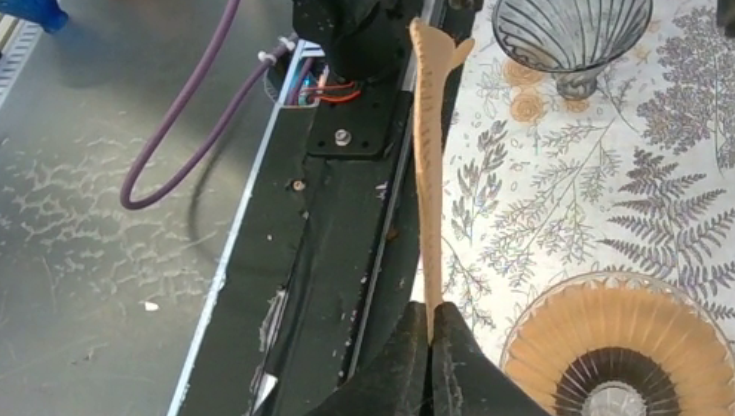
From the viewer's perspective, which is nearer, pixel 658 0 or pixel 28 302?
pixel 658 0

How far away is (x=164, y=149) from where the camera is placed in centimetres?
62.1

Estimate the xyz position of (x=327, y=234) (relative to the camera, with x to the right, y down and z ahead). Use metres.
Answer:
(-0.030, 0.021, 0.516)

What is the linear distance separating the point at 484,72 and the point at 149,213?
0.32 metres

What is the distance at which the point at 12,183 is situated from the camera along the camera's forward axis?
26.27 inches

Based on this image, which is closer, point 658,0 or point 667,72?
point 667,72

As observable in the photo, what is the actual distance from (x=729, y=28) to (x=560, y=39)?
366 mm

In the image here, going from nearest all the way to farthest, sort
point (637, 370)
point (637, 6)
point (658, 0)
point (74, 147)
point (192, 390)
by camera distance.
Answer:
point (637, 370)
point (637, 6)
point (192, 390)
point (658, 0)
point (74, 147)

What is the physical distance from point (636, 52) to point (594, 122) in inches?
2.93

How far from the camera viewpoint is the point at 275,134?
1.917 ft

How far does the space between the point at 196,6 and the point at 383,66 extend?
10.45 inches

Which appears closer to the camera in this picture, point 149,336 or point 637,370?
point 637,370

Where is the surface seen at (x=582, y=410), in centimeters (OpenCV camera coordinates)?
(11.1, 10.4, 31.6)

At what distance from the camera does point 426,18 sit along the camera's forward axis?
588mm

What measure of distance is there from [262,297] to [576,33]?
0.32 metres

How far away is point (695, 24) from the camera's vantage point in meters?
0.50

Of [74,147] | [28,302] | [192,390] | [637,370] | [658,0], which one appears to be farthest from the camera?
[74,147]

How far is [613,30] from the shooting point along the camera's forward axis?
1.512ft

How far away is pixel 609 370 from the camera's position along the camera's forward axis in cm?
31.5

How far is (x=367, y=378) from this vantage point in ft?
0.32

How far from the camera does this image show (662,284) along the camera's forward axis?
411mm

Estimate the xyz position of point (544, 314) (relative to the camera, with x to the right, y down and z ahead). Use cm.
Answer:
(9.2, 5.5, 32.5)

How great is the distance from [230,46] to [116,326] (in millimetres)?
291
